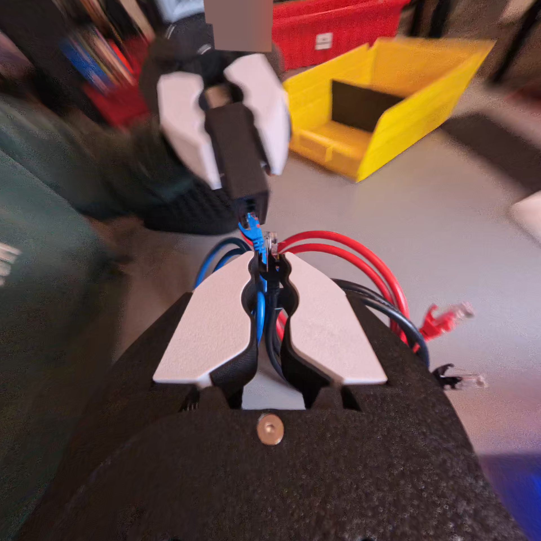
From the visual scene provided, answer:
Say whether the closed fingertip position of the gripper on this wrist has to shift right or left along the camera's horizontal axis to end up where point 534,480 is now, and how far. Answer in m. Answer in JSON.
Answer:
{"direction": "right", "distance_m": 0.195}

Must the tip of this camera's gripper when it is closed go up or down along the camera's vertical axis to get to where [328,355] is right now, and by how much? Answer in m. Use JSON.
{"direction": "down", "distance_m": 0.034}

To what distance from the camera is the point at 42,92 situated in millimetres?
2340

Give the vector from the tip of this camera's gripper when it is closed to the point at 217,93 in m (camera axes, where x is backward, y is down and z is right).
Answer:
(-0.027, -0.126, -0.040)

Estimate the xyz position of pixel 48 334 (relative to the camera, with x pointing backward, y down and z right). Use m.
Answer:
(-0.203, 0.057, -0.198)

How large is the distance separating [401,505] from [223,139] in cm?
15.5

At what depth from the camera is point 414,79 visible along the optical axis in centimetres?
45.1

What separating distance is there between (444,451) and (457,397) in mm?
209

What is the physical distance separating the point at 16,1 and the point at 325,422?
4.411 feet

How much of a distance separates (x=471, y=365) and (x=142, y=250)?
416 millimetres

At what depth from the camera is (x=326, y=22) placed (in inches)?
23.18

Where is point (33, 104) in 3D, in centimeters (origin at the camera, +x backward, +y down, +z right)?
(-234.3, -171.4, -244.1)

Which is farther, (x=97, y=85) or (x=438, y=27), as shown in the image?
(x=438, y=27)

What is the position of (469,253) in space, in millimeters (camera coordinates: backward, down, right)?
(-279, -21, 244)

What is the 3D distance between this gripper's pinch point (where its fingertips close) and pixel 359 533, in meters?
0.120

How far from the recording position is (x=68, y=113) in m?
2.327

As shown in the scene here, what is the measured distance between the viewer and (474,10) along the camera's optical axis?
3.578m

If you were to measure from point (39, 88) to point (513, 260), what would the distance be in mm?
3811

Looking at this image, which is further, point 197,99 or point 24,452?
point 24,452

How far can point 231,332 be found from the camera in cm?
7.7

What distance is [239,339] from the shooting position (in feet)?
0.246

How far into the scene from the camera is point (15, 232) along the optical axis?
20.7cm

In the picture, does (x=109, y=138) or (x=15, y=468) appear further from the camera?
(x=109, y=138)

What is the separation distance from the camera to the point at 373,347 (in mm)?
72

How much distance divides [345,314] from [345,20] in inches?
33.63

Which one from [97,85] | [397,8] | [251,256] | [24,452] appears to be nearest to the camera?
[251,256]

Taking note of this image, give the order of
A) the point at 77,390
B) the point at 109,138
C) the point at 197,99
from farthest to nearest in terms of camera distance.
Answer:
the point at 109,138 → the point at 77,390 → the point at 197,99
